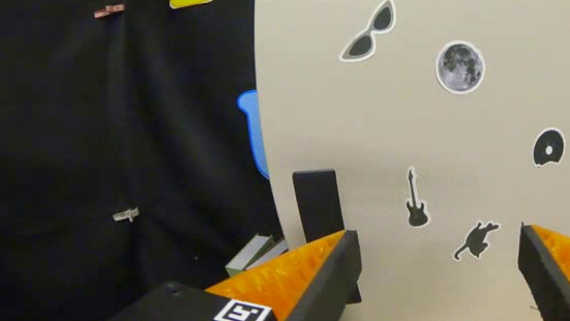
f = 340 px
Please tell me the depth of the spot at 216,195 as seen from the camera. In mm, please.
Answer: About 922 mm.
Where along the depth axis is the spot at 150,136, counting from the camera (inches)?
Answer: About 36.6 in.
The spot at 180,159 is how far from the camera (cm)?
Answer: About 92.6 cm.
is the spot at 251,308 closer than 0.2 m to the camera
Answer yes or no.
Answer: Yes.
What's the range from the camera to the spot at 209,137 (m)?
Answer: About 0.883 m.
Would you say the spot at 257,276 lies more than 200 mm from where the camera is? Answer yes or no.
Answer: No.
